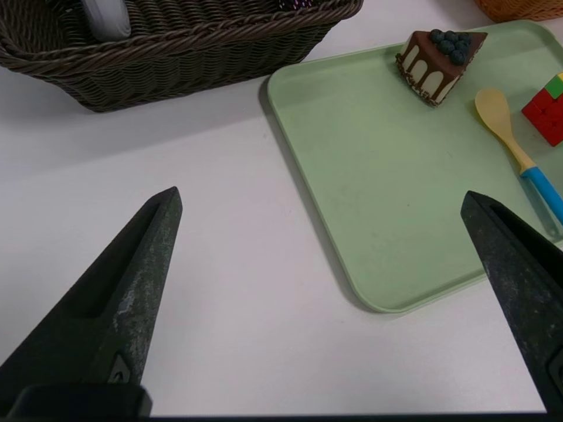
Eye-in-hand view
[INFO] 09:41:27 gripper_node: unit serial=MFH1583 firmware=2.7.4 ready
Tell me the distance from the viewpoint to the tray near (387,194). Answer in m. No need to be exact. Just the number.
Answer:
0.36
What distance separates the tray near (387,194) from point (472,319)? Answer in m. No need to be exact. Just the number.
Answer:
0.13
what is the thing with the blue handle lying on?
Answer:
It's lying on the green tray.
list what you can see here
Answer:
A green tray with a cake slice, a spoon-like utensil and a red and green block on it, a dark wicker basket with a grey item inside, part of a lighter brown basket, and the gripper fingers, all over a white table.
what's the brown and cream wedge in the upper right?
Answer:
slice of cake with blueberries on top
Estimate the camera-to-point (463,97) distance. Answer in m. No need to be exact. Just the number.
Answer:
0.42
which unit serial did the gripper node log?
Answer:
MFH1583
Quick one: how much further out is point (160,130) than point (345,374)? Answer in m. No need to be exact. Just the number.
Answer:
0.07
